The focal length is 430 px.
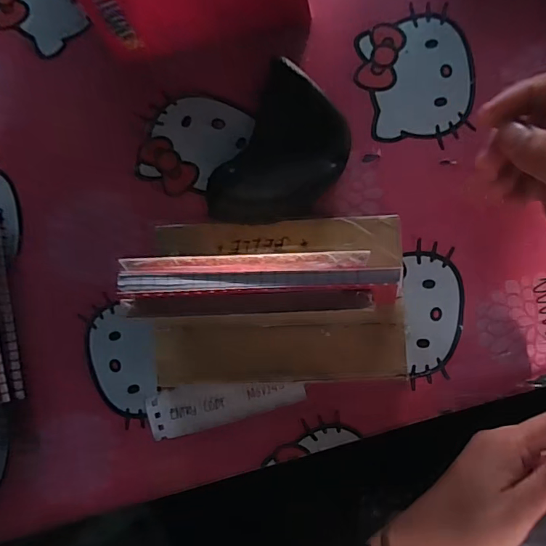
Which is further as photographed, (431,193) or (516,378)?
(431,193)

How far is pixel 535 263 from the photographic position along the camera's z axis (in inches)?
10.06

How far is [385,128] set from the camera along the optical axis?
0.30 meters

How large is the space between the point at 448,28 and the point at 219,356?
0.26 meters

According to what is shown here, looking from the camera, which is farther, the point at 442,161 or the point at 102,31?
the point at 102,31

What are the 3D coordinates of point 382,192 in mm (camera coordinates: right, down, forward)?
(75, -51, 292)

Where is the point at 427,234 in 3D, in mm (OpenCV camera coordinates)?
(103, -24, 278)

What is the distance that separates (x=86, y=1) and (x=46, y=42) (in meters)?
0.07

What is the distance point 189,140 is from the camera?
0.33 metres

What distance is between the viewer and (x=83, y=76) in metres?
0.36

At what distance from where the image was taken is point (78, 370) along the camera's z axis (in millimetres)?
319

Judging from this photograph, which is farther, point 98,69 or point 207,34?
point 98,69

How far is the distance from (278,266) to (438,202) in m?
0.13

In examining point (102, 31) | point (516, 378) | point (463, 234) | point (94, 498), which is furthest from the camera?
point (102, 31)

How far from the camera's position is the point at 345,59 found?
311 mm

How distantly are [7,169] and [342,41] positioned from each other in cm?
24.3

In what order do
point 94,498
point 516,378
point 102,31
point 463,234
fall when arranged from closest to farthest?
point 516,378
point 463,234
point 94,498
point 102,31

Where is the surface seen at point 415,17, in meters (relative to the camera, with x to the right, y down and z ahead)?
(0.098, -0.163, 0.306)

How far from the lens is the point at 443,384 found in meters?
0.26

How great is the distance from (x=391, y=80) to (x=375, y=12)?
0.05 meters

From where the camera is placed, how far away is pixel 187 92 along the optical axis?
1.107 feet

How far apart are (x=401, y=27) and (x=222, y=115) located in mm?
131

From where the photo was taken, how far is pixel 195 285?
0.704 feet
